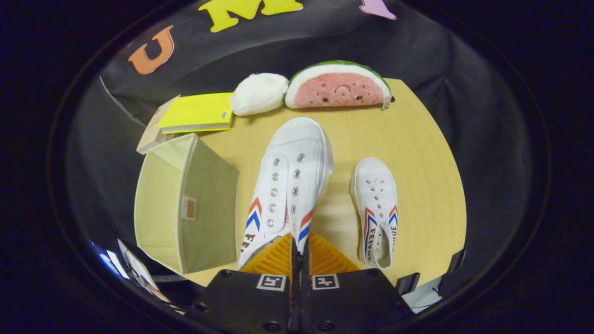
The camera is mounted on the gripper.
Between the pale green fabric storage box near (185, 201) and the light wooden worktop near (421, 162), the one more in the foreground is the pale green fabric storage box.
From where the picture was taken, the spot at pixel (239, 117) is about 47.5 cm away.
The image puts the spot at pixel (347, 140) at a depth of 35.7 cm.
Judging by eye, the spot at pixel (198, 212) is 21.0 cm from the camera.
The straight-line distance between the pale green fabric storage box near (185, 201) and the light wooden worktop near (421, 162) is 49.8 cm.
